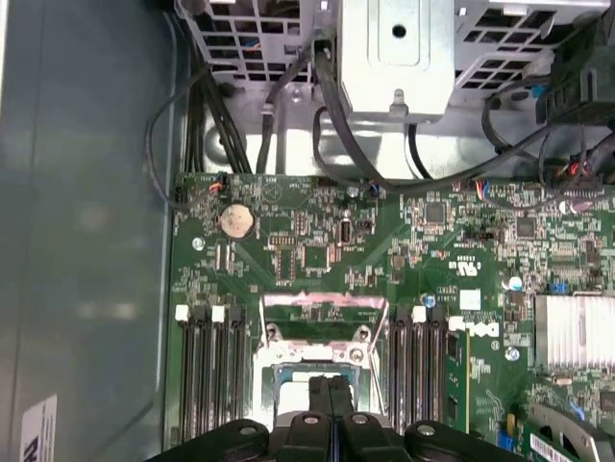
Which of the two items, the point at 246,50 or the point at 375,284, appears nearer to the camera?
the point at 246,50

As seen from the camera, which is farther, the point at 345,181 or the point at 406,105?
the point at 345,181

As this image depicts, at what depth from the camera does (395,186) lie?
0.223 metres

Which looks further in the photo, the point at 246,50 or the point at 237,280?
the point at 237,280

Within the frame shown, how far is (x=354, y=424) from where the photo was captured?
0.104m

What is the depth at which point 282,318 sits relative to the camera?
232 mm

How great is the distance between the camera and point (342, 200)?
23.9 centimetres

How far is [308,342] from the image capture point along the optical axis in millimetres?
228

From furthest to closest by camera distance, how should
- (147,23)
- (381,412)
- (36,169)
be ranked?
(381,412), (147,23), (36,169)

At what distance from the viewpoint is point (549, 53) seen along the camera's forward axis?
0.672 ft

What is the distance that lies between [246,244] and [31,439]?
14.0 cm

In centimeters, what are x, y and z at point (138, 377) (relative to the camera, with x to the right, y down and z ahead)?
(-8.6, 7.4, 19.6)

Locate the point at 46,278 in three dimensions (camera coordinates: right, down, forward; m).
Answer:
(-0.084, 0.014, 0.123)

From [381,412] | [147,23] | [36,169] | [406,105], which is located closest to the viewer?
[36,169]

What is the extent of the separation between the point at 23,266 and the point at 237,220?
0.126 m

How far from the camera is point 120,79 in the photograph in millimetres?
171

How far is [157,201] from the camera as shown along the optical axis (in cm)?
21.6

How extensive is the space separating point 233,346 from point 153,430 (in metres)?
0.064

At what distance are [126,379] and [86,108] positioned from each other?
0.124m

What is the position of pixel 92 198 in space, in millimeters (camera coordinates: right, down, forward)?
(-85, -14, 150)

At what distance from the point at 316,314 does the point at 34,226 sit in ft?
0.510

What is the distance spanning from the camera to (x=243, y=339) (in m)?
0.229

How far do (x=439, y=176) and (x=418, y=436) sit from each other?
0.188m
